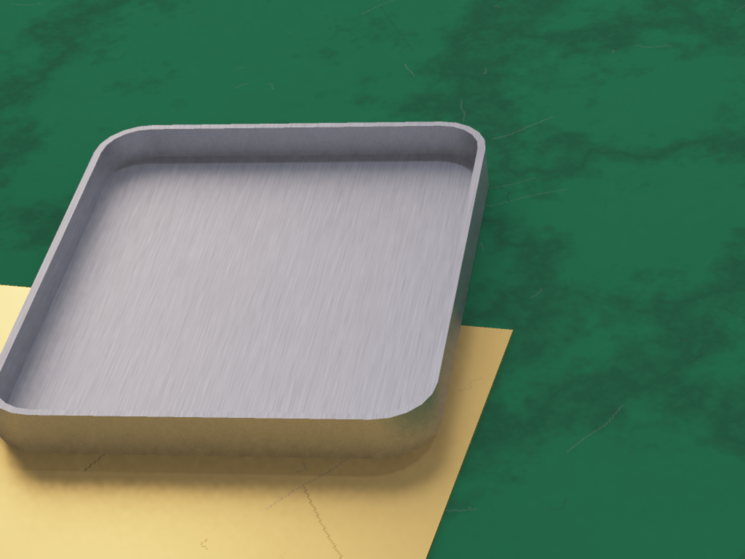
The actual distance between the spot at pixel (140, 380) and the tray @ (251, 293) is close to 48 millimeters.
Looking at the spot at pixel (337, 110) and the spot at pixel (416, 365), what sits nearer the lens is the spot at pixel (416, 365).
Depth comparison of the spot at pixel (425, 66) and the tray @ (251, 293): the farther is the spot at pixel (425, 66).
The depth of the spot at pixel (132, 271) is 665 millimeters.
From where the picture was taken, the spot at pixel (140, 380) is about 620 millimeters away.
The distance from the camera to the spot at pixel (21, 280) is 675 millimeters.
